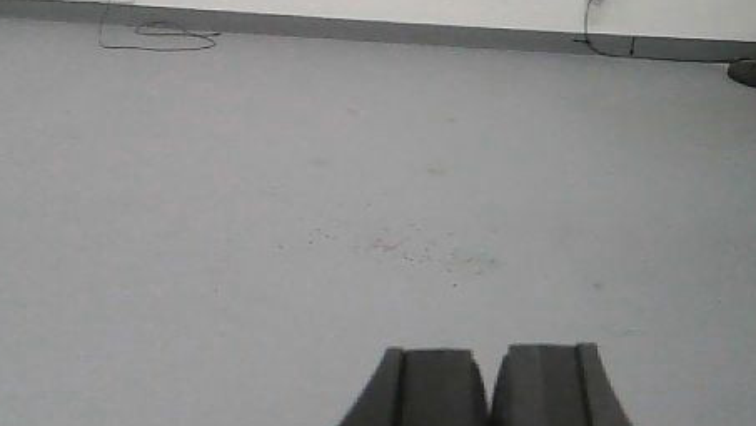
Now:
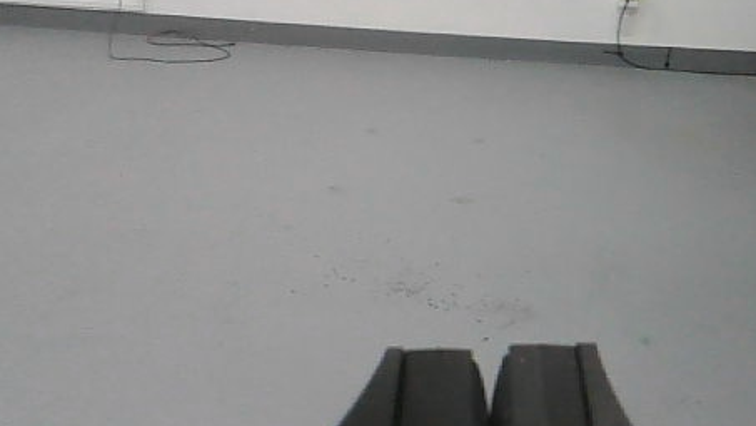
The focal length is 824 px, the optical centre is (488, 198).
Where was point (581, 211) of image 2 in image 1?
[546, 180]
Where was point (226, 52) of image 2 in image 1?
[211, 41]
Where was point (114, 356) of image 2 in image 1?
[120, 300]
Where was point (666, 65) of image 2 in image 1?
[631, 53]
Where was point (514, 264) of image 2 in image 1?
[483, 225]
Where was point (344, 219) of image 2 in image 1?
[327, 187]
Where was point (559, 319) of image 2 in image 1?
[522, 270]
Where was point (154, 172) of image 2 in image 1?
[148, 147]
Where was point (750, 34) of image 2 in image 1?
[709, 23]
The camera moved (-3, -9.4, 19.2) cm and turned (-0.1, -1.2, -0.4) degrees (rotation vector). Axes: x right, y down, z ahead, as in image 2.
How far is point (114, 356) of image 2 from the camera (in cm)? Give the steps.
Same point in image 1: (120, 300)
Lens distortion: small
Corrected for the turn = (120, 300) rotated by (0.1, 1.2, 0.4) degrees = (140, 295)
Shift in y = 295 - 356 = -61 px
Pixels from centre = 295 - 198 = 97 px
Depth = (focal length × move down - pixels from centre × move ahead) / shift = (824 × (-9.4) - 97 × 19.2) / (-61) = (-7745.6 - 1862.4) / (-61) = -9608 / (-61) = 157.5 cm
